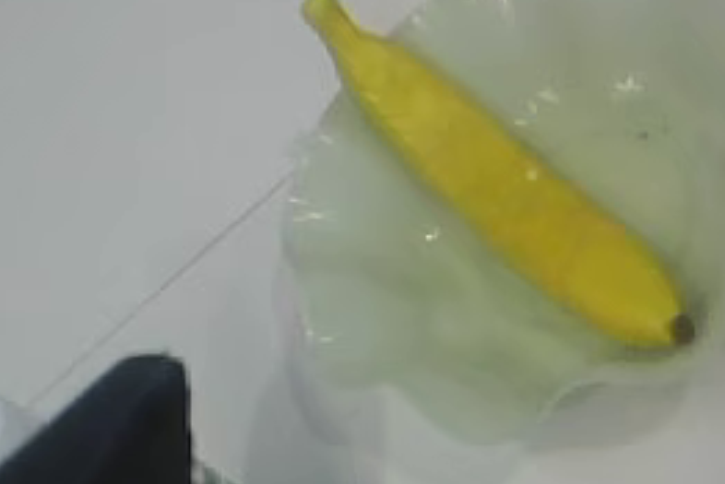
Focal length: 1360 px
How much is the width of the banana? Answer: ~0.038 m.
